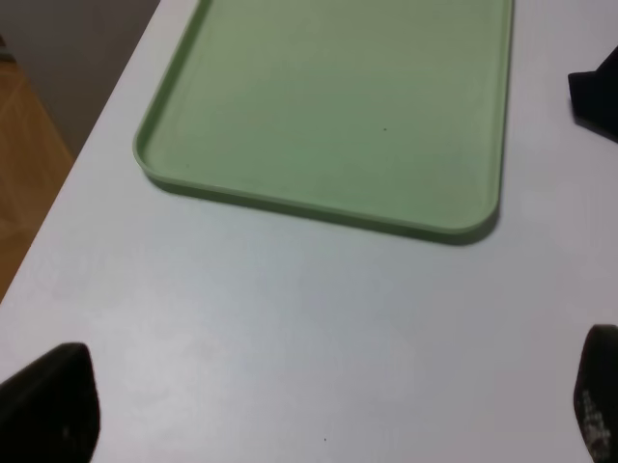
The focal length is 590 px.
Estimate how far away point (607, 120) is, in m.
0.440
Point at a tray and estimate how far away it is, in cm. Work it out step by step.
Position in the image: (346, 111)
Edges: (154, 97), (503, 122)
Apparent size = √((503 - 154)² + (122 - 97)²) = 350 px
True size ≈ 26.5 cm
Depth = focal length × true size / apparent size = 590 × 26.5 / 350 = 44.7 cm
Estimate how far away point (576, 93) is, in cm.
44.9
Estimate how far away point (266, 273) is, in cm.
38.6
